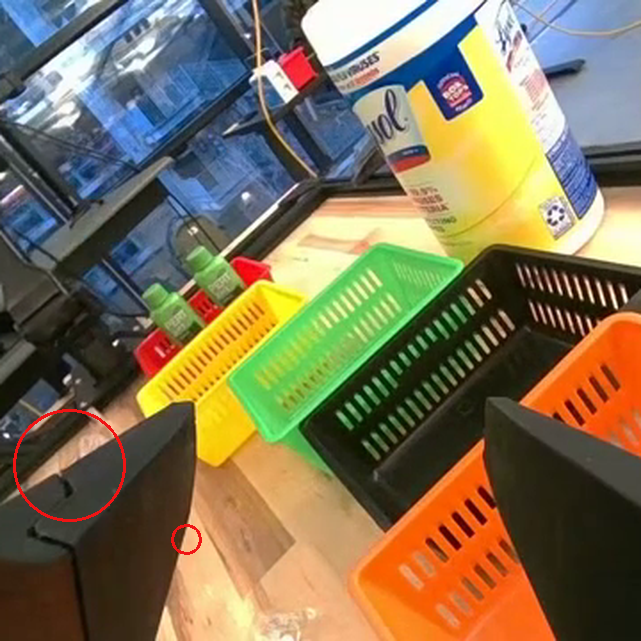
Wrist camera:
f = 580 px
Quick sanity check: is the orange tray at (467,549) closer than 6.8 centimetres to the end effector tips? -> no
